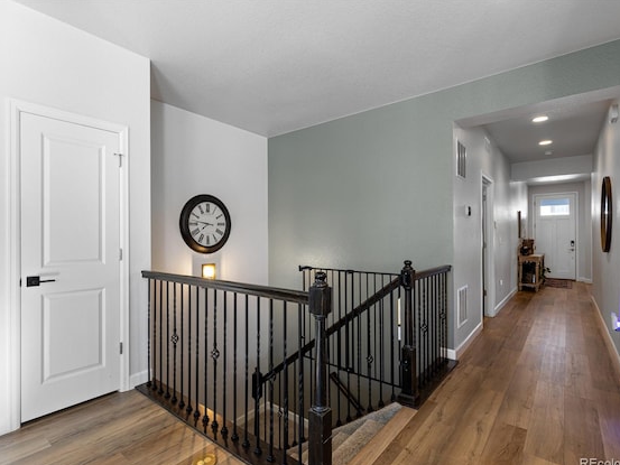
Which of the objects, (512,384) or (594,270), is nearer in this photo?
(512,384)

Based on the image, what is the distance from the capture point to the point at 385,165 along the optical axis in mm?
3873

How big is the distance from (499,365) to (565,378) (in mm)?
483

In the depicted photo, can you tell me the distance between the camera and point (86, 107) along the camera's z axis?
2374 millimetres

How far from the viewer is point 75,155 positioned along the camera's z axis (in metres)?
2.31

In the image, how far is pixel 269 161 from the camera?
197 inches

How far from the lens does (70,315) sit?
2.26 metres

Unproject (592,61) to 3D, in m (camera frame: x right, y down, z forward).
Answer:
(2.24, -1.36, 2.76)

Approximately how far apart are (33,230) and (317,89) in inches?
107

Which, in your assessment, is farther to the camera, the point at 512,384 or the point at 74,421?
the point at 512,384

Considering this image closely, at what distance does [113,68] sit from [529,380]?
13.9 feet

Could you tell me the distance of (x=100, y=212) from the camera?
2.44 m

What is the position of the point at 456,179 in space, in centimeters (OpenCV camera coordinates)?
(153, -55, 357)

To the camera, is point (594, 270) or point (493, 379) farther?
point (594, 270)

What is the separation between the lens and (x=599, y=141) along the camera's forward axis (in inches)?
193

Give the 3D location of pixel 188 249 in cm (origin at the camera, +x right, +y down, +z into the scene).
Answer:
(-145, 20, 387)

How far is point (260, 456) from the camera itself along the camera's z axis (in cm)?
182

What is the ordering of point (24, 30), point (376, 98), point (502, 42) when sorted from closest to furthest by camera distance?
point (24, 30)
point (502, 42)
point (376, 98)

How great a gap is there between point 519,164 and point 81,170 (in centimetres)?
774

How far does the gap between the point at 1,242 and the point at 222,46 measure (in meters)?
2.06

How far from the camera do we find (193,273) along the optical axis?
12.9 ft

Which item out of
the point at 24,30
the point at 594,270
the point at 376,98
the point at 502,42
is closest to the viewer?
the point at 24,30

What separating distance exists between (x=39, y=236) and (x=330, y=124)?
3.34 metres
